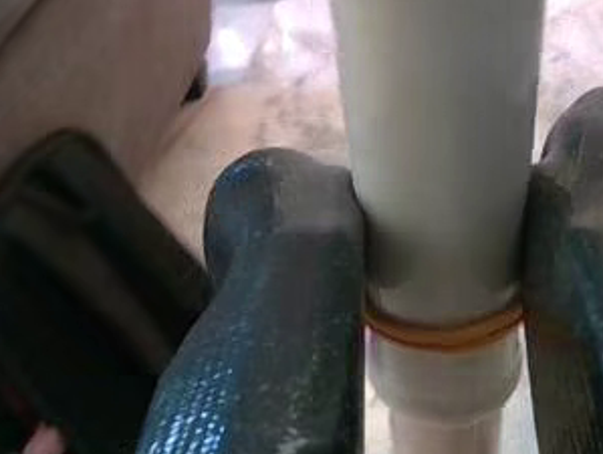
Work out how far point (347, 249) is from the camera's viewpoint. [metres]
About 0.080 m.
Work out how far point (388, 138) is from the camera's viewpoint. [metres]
About 0.082 m.
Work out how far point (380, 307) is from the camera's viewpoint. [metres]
About 0.097 m.
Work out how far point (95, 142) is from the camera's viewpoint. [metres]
About 0.964 m.
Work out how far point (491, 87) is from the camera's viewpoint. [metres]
About 0.077 m.
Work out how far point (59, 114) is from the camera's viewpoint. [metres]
About 0.958 m.
